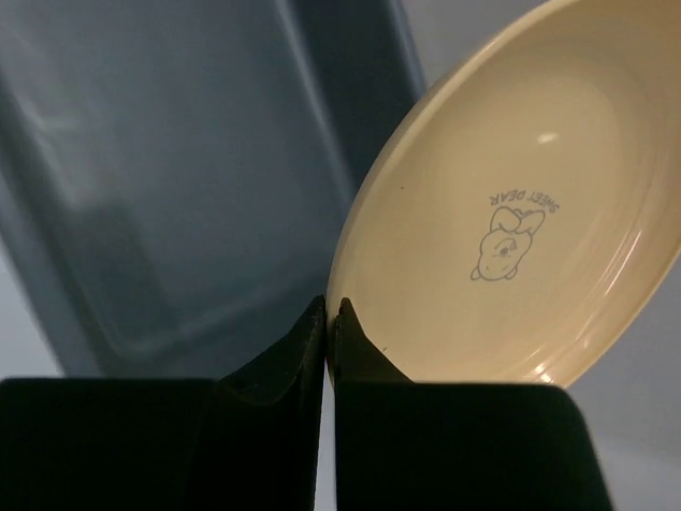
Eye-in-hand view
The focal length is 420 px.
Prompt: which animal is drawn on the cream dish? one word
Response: bear

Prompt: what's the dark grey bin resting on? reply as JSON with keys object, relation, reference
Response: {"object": "dark grey bin", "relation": "on", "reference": "light grey surface"}

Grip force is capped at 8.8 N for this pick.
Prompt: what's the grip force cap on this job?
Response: 8.8 N

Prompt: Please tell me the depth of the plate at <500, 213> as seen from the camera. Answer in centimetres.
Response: About 17.4 cm.

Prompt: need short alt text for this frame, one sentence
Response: A black gripper at the rim of a cream dish with a bear drawing, with a dark grey bin to the left.

